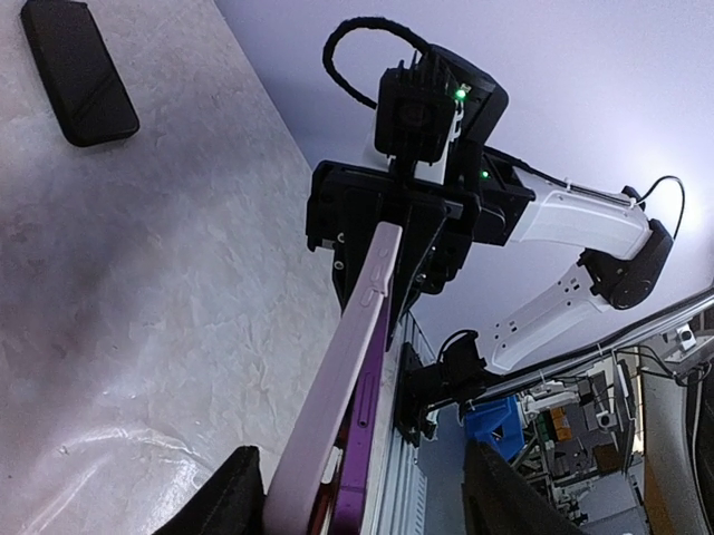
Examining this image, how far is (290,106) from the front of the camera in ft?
2.168

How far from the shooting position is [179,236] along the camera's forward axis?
0.300 meters

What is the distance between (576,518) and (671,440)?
2161mm

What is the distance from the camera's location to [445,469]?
2.070 ft

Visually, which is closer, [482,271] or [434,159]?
[434,159]

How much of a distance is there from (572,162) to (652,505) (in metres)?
5.934

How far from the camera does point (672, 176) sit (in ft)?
1.907

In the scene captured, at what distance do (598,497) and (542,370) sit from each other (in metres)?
3.282

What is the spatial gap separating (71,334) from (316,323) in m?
0.291

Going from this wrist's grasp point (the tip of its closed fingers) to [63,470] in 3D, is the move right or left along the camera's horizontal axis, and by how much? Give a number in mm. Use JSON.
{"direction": "left", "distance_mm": 152}

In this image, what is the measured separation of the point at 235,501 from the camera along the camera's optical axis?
0.070 metres

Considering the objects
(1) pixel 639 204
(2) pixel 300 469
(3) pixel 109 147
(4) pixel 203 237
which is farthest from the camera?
(1) pixel 639 204

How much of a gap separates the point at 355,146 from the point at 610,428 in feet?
2.982

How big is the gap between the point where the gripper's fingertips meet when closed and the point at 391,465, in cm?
42.5

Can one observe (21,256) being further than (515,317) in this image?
No

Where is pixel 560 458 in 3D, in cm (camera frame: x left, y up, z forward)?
(-199.2, -187.8, 322.1)

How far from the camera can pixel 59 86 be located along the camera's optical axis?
20.6 cm

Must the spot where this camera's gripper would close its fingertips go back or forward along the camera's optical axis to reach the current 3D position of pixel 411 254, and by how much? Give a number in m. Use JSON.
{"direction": "forward", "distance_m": 0.105}

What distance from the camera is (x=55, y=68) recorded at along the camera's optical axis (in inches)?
8.02

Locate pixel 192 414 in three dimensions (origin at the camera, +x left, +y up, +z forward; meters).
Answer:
(0.114, -0.100, 0.241)

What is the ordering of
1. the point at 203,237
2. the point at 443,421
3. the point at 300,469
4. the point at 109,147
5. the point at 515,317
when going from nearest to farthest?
the point at 300,469, the point at 109,147, the point at 203,237, the point at 515,317, the point at 443,421

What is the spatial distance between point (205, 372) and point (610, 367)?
0.846 metres

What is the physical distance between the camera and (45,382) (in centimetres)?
15.5

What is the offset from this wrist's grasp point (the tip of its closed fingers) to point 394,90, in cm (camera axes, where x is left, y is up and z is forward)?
(-1.4, 12.8, 6.6)

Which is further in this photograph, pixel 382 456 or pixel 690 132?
pixel 690 132

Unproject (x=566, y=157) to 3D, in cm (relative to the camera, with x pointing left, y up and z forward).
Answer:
(-37.2, 19.8, 62.1)

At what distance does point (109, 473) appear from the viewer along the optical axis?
0.546ft
